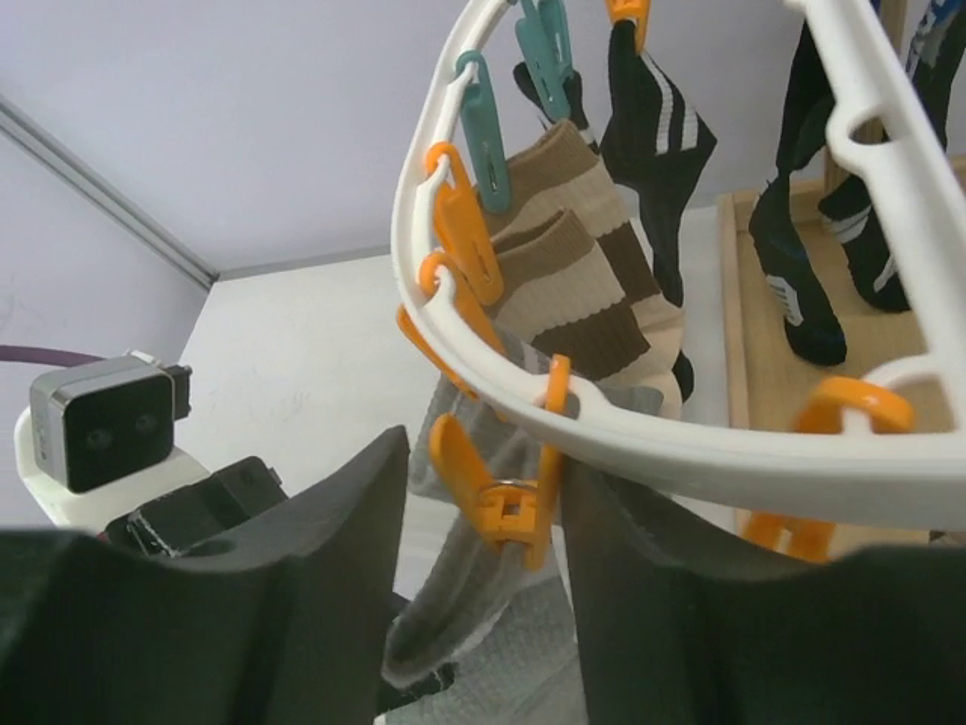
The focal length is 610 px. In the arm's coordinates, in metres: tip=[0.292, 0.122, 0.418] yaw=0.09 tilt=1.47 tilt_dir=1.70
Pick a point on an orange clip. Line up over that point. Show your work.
Orange clip: pixel (506, 491)
Going straight down, the gripper lands at: (696, 660)
Offset right in the image: about 0.003 m
Offset up in the image: about -0.012 m, ignoring height (the point only appears above the landing spot because of the viewpoint)
Image right, in the arm's axes = (cos(yaw), sin(yaw)) = (cos(0.09), sin(0.09)) = (0.996, 0.090)
Image up, in the arm's axes = (-sin(yaw), cos(yaw)) = (-0.090, 0.996)
Move = offset right * image right + offset up * image up = 0.003 * (0.996, 0.090) + (-0.012) * (-0.090, 0.996) = (0.004, -0.012) m
Goal = tip + move = (0.292, 0.122) + (0.004, -0.012) = (0.296, 0.110) m
Distance to move = sqrt(0.004^2 + (-0.012)^2) = 0.013 m
Lined up to begin with (within 0.02 m)? 0.013 < 0.02, so yes
